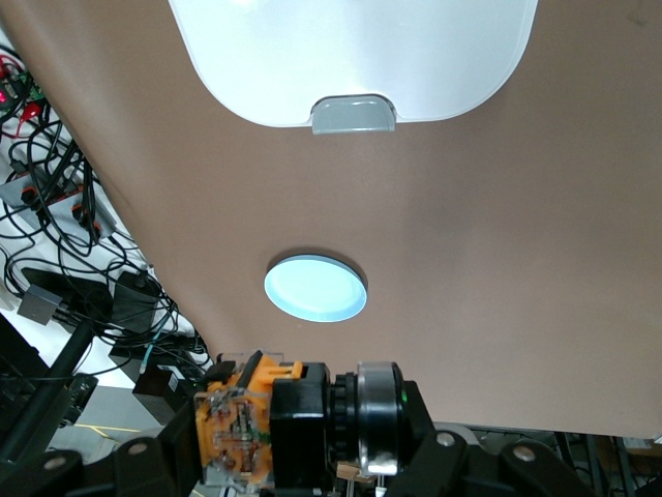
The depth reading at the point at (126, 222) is 672 mm.
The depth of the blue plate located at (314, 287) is 729 mm.
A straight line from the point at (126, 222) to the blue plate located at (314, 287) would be 341 mm long.
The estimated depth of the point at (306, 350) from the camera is 921 mm.
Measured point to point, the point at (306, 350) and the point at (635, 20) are 787 mm apart.
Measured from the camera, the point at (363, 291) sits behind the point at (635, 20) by 339 mm.
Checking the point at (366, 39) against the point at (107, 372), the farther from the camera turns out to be the point at (107, 372).
